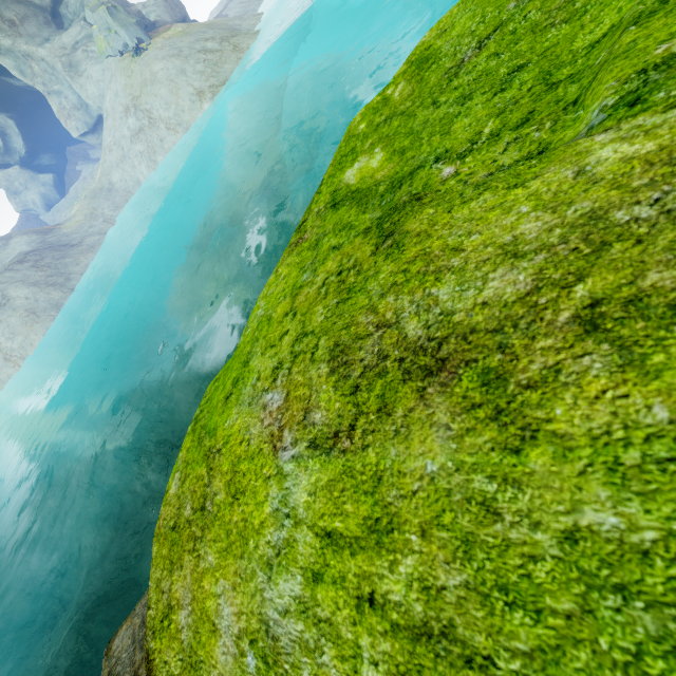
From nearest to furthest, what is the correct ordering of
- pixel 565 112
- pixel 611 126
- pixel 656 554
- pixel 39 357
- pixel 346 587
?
pixel 656 554, pixel 346 587, pixel 611 126, pixel 565 112, pixel 39 357

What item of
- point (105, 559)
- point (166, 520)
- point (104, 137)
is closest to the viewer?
point (166, 520)

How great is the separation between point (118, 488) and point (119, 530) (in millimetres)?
2372

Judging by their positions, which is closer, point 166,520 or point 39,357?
point 166,520

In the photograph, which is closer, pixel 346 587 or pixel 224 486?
pixel 346 587

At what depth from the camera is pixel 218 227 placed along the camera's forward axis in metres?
25.2

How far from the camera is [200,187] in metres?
28.2

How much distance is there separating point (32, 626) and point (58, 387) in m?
13.9

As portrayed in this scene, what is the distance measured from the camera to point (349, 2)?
20359 mm

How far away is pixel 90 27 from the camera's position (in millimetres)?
36344

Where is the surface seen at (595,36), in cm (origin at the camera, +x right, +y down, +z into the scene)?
(88, -103, 116)

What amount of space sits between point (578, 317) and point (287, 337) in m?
0.84

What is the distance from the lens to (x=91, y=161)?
175 ft

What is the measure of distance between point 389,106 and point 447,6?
12.3m

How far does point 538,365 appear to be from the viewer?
64cm

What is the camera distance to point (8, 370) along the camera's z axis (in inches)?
996

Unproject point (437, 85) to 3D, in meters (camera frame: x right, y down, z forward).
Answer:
(0.48, -1.21, 1.62)

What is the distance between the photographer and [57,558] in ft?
70.4

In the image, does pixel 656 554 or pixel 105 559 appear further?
pixel 105 559

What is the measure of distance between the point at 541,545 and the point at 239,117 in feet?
120

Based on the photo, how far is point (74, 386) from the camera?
894 inches

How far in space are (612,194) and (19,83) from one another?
227 ft

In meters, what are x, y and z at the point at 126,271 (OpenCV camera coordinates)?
(-16.46, -5.13, 26.27)
